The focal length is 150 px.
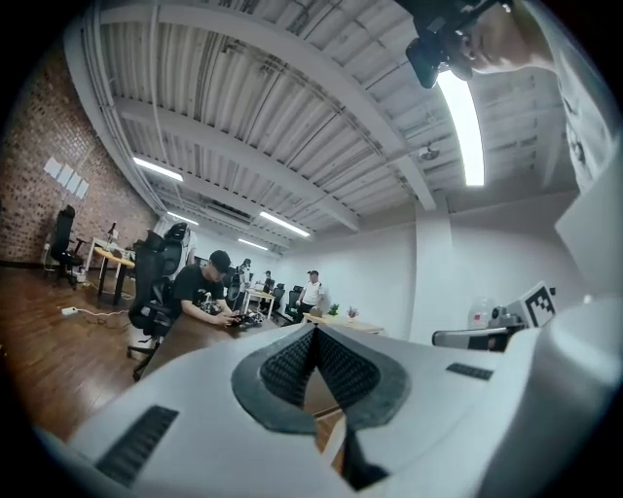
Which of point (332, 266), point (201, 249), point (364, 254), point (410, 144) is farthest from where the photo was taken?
point (201, 249)

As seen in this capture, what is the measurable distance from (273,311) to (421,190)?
5.20m

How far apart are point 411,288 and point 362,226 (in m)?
1.69

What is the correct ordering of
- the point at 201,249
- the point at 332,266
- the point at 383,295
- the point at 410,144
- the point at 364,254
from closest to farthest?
1. the point at 410,144
2. the point at 383,295
3. the point at 364,254
4. the point at 332,266
5. the point at 201,249

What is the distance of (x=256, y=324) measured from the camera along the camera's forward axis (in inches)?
45.12

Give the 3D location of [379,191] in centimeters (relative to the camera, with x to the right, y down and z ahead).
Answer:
(117.9, -105.0, 239.1)

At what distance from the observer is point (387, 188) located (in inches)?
89.32

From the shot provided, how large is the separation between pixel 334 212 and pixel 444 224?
1908 mm

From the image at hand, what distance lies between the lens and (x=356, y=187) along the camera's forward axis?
8.034ft

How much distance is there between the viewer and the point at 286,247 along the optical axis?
575.7cm

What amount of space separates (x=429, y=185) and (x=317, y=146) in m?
1.82

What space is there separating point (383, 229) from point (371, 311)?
162.8cm

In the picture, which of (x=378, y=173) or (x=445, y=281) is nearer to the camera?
(x=445, y=281)

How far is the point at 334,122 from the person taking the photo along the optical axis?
1439mm

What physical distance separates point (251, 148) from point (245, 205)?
1.79 metres

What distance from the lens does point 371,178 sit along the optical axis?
7.115 ft

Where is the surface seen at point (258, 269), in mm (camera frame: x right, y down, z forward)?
(-2129, 786, 5519)

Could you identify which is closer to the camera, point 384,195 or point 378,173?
point 378,173

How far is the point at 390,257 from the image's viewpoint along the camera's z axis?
2523mm

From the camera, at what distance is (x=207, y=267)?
99.8 cm

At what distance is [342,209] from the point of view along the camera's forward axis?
9.696ft

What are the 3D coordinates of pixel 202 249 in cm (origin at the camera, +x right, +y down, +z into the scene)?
(-393.3, -1.4, 455.0)

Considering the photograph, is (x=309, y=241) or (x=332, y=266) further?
(x=309, y=241)
